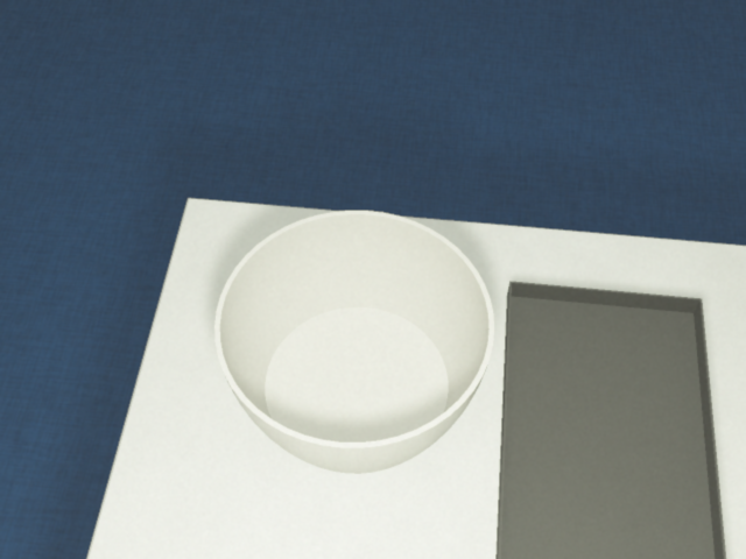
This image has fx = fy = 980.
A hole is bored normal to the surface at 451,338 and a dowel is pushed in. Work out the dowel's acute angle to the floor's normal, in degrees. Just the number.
71
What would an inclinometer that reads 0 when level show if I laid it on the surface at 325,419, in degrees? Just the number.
0
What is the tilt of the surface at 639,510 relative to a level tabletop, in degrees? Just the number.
0
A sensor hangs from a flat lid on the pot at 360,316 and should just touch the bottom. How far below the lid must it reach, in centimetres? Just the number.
9
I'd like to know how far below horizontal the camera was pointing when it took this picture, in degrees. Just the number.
55
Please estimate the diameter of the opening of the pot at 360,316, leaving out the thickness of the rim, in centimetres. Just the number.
19
